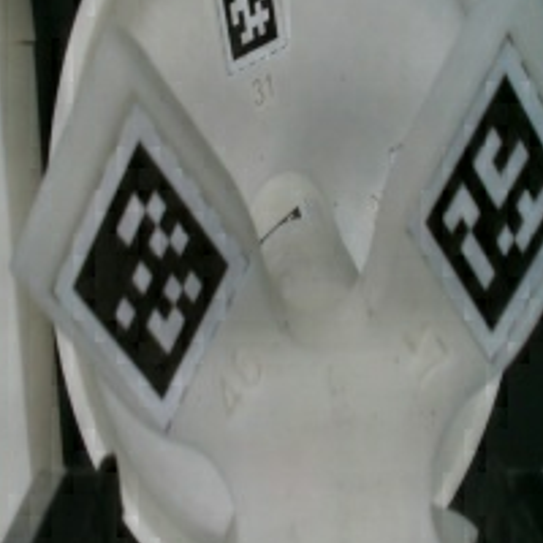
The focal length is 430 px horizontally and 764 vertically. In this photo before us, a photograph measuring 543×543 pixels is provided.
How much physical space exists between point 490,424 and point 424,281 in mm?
167

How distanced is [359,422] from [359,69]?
0.121 metres

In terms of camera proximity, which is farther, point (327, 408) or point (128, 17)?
point (128, 17)

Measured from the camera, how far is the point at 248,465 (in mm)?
86

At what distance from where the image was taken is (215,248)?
0.078 metres

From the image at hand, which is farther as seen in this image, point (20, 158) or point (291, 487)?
point (20, 158)

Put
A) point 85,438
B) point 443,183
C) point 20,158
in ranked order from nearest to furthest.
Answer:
1. point 443,183
2. point 20,158
3. point 85,438

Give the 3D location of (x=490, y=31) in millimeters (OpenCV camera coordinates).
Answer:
(38, -23, 74)

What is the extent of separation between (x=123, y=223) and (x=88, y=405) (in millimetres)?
134

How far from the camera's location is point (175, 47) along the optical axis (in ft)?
0.590

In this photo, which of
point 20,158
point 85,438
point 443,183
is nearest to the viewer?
point 443,183

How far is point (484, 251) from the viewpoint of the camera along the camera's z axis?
0.264 feet

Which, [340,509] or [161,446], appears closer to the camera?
[340,509]

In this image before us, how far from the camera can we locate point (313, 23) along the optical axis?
0.181 meters

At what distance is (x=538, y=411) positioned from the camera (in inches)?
8.63

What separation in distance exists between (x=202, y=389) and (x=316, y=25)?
0.126 metres

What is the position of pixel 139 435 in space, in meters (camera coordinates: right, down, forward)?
(-0.063, 0.044, 0.205)

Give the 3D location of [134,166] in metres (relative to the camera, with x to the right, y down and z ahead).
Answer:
(-0.024, -0.010, 0.075)

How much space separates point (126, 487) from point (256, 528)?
0.430 ft

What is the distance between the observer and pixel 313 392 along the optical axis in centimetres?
8.4

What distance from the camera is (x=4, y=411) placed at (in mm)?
177

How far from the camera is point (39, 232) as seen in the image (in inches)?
3.00
